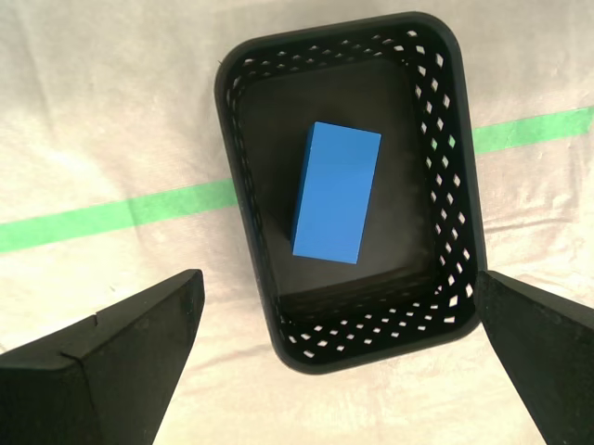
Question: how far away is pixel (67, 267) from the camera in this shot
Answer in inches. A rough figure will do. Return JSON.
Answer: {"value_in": 10}

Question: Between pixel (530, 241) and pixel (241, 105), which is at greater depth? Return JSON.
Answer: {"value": "pixel (530, 241)"}

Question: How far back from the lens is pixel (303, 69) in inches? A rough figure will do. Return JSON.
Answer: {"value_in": 9}

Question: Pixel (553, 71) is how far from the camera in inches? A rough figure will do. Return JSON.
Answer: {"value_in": 10}

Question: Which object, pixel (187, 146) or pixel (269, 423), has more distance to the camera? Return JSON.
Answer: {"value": "pixel (269, 423)"}

